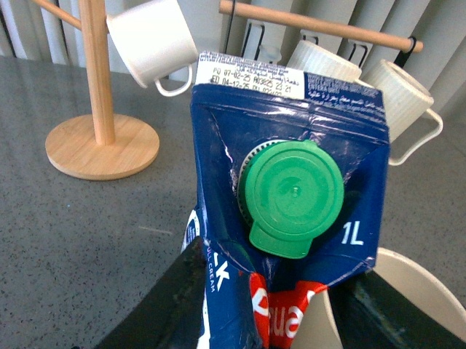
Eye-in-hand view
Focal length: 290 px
Input: What move in the plane at right angles to the fingers makes the tool tip face the small white cup at (309,57) head-on? Tell me briefly.
Output: Approximately 7.1 cm to the right and 2.8 cm up.
Input: Is the gripper going to be short of the small white cup at (309,57) even after moving 10 cm in the direction it points? True or false?
Output: True
